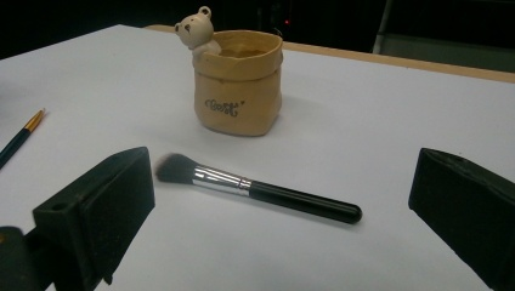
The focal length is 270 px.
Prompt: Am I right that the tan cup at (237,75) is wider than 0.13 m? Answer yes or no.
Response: No.

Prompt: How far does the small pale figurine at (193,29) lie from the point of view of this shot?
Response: 0.198 m.

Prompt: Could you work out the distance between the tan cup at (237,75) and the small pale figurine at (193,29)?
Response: 0.047 m.

